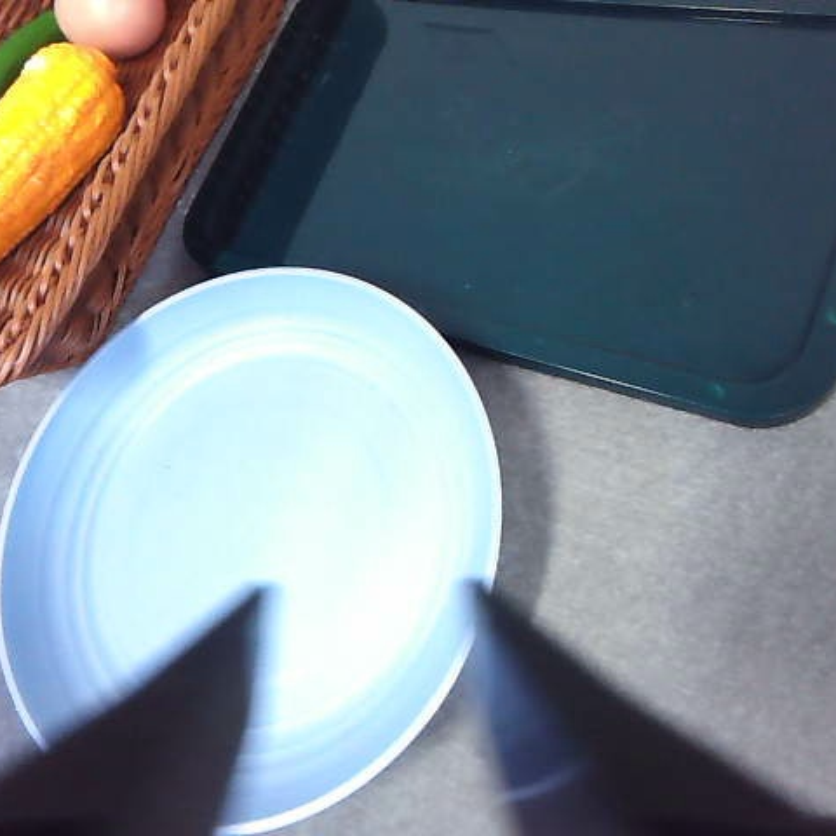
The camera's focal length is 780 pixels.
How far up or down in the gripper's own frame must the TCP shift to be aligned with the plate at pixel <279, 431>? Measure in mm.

Down: 45mm

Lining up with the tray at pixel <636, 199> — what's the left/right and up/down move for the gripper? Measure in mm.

Right: 99mm, up: 41mm

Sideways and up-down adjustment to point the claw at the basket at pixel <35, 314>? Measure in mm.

Left: 123mm, up: 1mm

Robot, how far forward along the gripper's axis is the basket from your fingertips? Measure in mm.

183mm

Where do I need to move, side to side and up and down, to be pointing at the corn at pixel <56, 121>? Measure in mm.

Left: 137mm, up: 67mm

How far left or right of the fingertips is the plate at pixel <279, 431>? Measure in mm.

Left: 34mm

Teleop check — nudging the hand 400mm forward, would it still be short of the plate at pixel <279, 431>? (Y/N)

N

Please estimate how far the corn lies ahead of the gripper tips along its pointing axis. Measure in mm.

268mm

